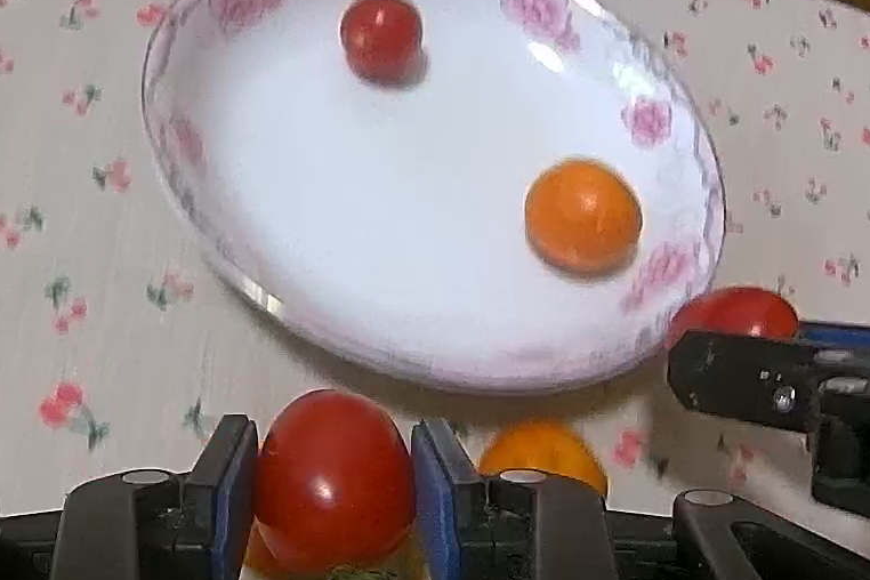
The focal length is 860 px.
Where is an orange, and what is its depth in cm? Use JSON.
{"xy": [580, 210], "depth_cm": 24.2}
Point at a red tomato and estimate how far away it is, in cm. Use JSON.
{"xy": [332, 478], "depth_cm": 13.8}
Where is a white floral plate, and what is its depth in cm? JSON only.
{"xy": [357, 210], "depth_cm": 26.0}
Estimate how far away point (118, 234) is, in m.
0.242
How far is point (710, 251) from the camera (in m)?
0.241
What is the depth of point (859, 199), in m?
0.320
